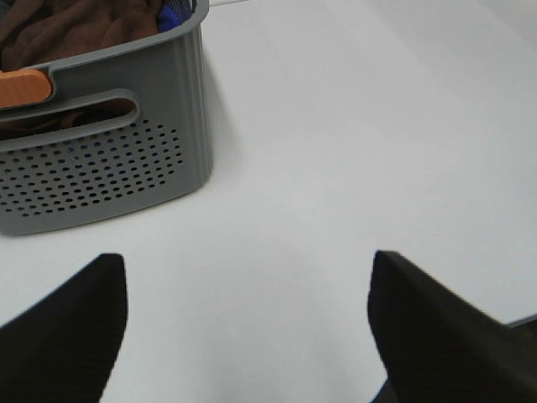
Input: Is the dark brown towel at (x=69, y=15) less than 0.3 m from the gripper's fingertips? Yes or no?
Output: no
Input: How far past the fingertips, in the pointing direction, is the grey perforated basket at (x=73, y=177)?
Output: 0.252 m
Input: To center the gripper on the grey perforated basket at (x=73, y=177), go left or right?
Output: left
